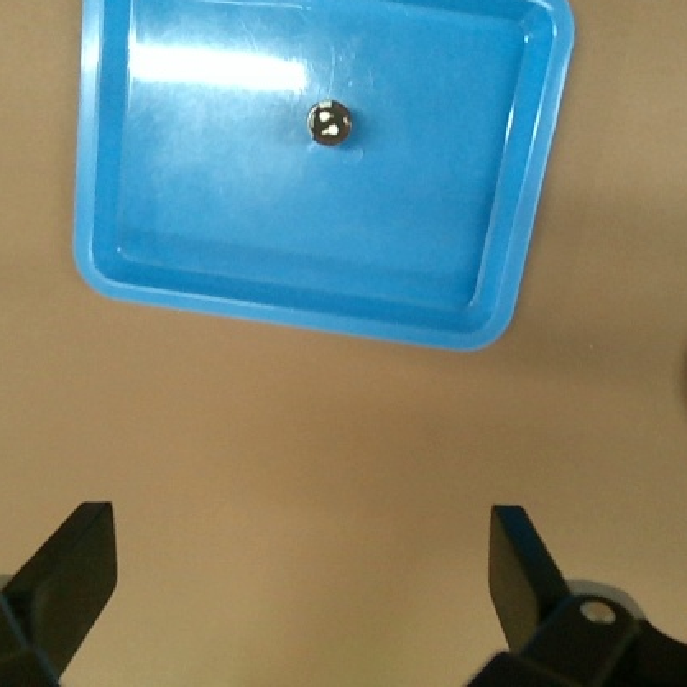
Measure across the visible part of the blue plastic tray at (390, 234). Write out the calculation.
True size ≈ 33.1 cm
Edges: (81, 101), (542, 170)
Size in the image = √((542 - 81)² + (170 - 101)²) = 466 px
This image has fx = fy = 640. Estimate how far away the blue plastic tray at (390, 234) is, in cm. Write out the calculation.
Distance = focal length · true size / size in the image = 640 · 33.1 / 466 = 45.5 cm
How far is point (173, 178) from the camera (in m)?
0.484
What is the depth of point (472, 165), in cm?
47.8
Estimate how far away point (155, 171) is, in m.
0.483
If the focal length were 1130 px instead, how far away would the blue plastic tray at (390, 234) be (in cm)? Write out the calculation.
Distance = focal length · true size / size in the image = 1130 · 33.1 / 466 = 80.3 cm
